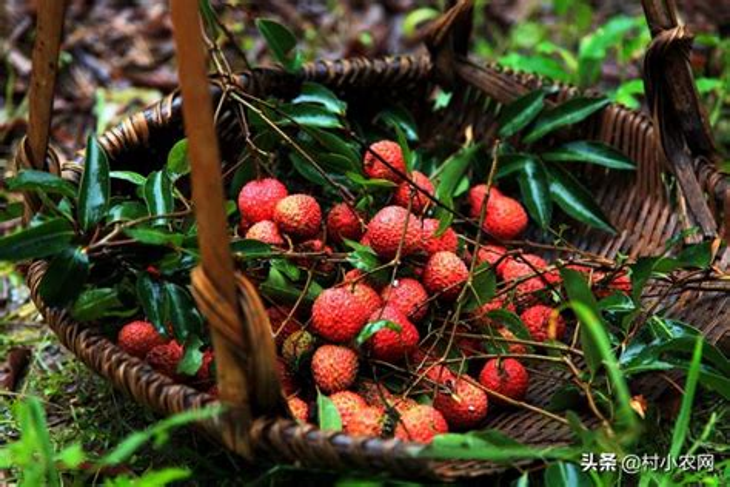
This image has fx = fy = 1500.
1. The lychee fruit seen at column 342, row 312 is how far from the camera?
Approx. 31.1 in.
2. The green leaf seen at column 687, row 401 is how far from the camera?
Approx. 28.5 in.
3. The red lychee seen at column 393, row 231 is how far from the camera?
Approx. 32.5 in.
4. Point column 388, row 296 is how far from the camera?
Approx. 32.2 in.
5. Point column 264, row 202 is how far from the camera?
Approx. 33.9 in.
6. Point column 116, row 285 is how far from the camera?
Approx. 30.6 in.
